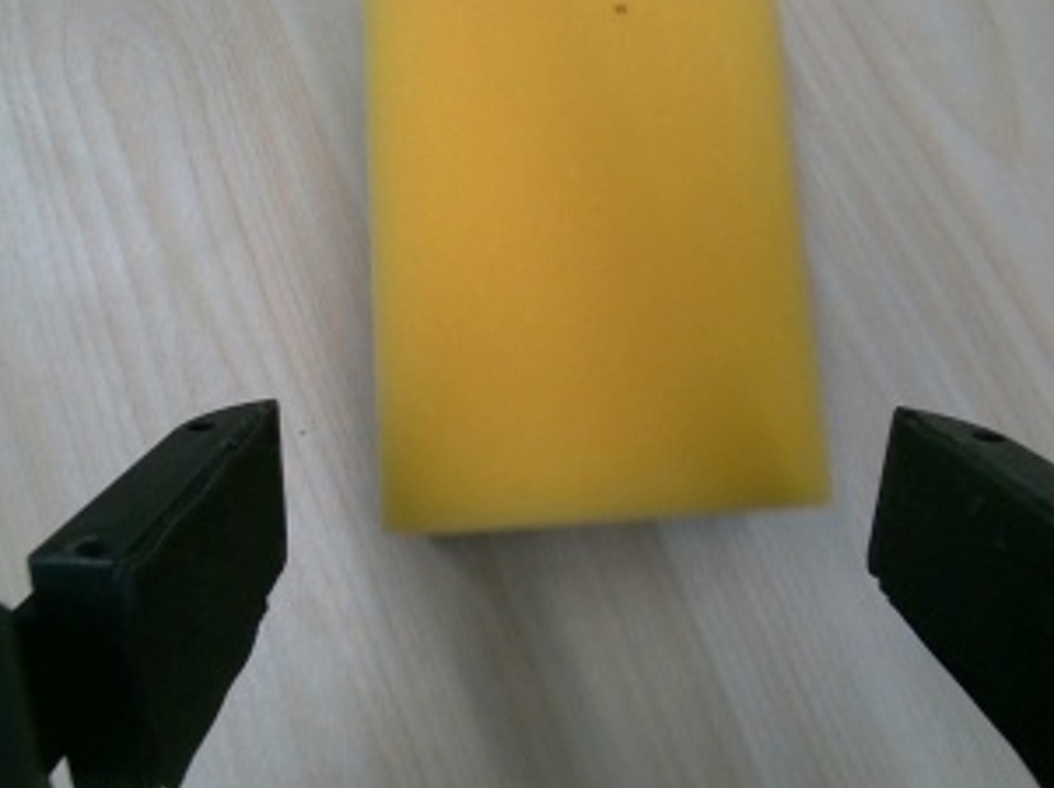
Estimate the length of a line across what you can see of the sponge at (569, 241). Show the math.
Real span ~ 6.7 cm
Edge pixels: (374, 250), (797, 232)
Apparent span = sqrt((797 - 374)**2 + (250 - 232)**2) = 423 px
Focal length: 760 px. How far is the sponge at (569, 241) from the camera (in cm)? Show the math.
Distance from the camera = focal length * real span / apparent span = 760 * 6.7 / 423 = 12.0 cm
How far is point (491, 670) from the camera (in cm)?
14.4
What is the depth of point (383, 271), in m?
0.119
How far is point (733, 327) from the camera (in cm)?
11.6
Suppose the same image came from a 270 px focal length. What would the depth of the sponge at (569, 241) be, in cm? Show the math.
Distance from the camera = focal length * real span / apparent span = 270 * 6.7 / 423 = 4.3 cm
